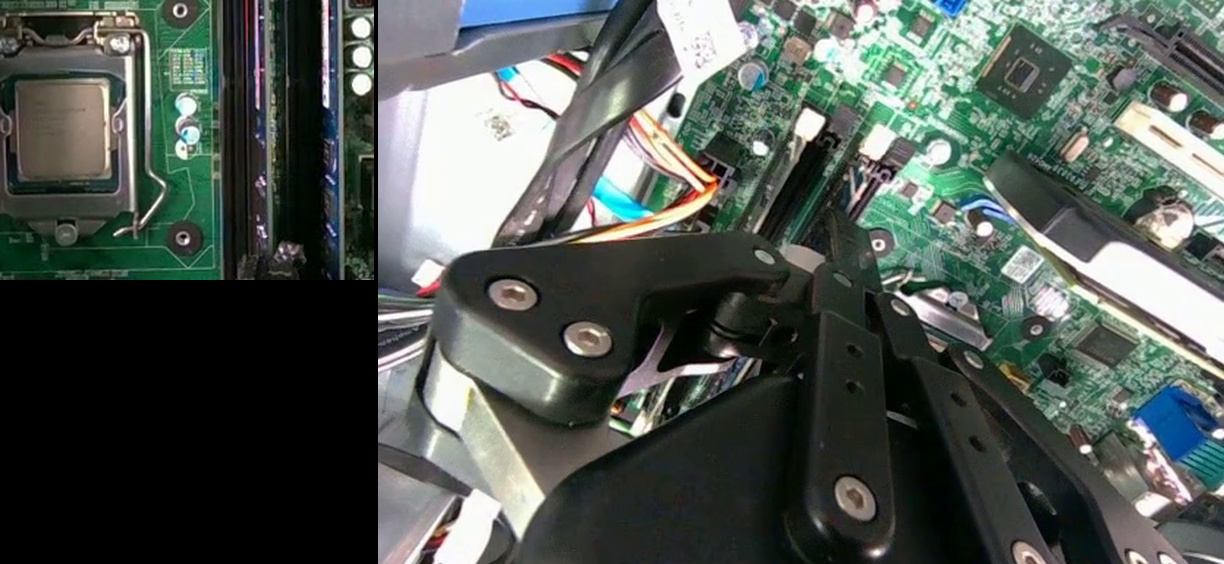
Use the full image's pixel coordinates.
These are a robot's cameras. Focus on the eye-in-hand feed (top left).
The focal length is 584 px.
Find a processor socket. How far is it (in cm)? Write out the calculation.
Position in the image: (65, 135)
Edge pixels: (63, 79), (63, 180)
Span in the image = 180 − 79 = 101 px
Actual span ≈ 3.2 cm
Depth = focal length × actual span ÷ span in the image = 584 × 3.2 ÷ 101 = 18.5 cm
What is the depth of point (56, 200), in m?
0.185
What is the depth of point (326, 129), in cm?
17.7
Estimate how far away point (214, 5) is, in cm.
19.2
